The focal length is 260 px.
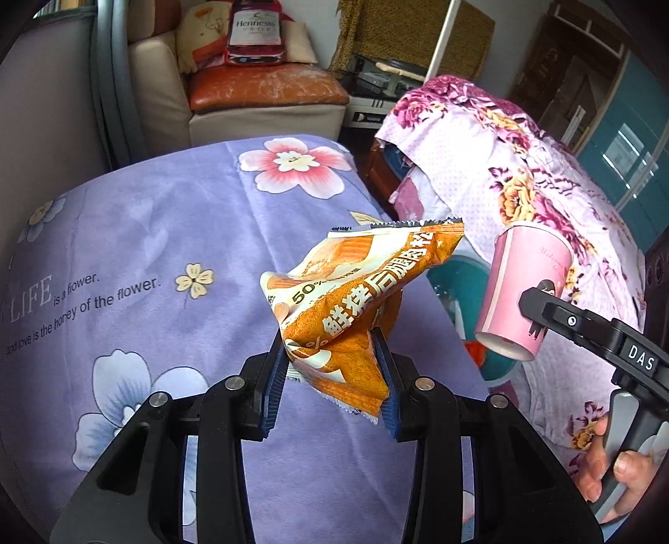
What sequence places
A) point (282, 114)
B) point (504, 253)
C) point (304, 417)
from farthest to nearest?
point (282, 114)
point (304, 417)
point (504, 253)

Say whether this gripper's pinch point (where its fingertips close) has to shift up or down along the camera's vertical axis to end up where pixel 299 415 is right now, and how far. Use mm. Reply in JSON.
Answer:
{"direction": "down", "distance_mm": 80}

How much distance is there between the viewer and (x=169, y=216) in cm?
25.9

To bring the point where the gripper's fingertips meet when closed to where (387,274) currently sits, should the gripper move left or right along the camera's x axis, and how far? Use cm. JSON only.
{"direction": "right", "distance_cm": 2.4}

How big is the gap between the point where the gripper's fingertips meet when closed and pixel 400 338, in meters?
0.13

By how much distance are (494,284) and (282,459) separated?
0.662 feet

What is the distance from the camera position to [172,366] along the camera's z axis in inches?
7.11

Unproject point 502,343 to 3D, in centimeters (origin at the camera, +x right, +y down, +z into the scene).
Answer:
(11.7, 4.7, 13.7)

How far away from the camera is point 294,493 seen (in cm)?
14.6

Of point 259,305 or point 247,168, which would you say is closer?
point 259,305

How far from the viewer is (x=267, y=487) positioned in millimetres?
144

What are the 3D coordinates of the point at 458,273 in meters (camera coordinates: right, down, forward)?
(0.242, 0.001, 0.430)

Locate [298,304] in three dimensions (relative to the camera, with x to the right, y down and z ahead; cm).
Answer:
(-1.1, 1.2, 9.8)

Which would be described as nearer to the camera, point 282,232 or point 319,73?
point 282,232

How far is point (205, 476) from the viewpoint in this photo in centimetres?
4.0

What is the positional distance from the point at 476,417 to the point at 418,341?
0.18 metres

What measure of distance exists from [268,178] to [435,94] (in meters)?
0.67

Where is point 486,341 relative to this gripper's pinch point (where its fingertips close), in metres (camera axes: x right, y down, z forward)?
(0.110, 0.013, 0.017)

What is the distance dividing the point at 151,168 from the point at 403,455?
0.47 metres

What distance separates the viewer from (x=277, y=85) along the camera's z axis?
0.78 m

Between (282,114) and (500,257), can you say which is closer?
(500,257)

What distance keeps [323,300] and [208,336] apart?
0.15 meters

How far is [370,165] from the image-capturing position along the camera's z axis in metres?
0.90

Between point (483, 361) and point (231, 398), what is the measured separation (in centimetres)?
46.8

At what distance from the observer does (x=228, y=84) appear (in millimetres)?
719

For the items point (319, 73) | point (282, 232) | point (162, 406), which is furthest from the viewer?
point (319, 73)

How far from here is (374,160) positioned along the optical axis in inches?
34.21
